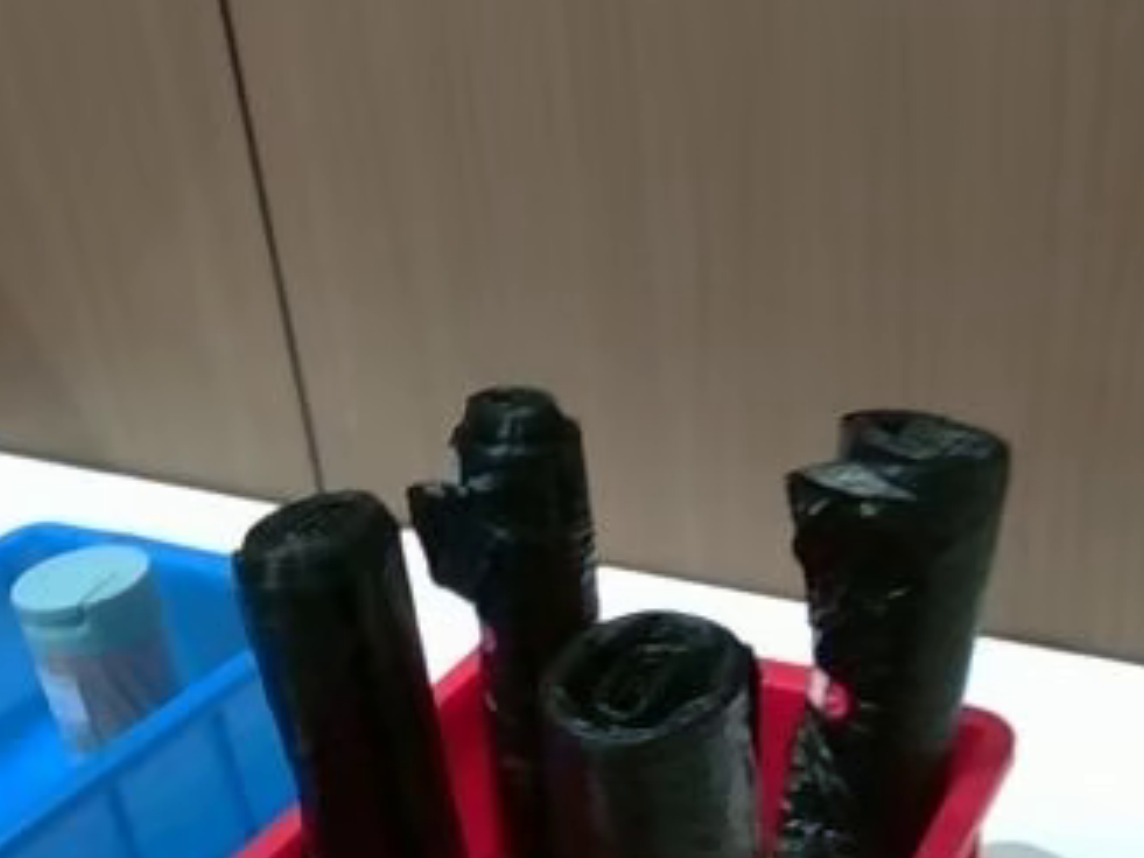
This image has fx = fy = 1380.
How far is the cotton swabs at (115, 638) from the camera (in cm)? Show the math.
Real span: about 4.6 cm
Edge pixels: (36, 666), (162, 623)
Span in the image = sqrt((162 - 36)^2 + (666 - 623)^2) = 133 px
Distance = focal length * real span / span in the image = 1380 * 4.6 / 133 = 47.7 cm
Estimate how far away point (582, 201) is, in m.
0.59
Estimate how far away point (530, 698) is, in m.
0.43
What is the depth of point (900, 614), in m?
0.36
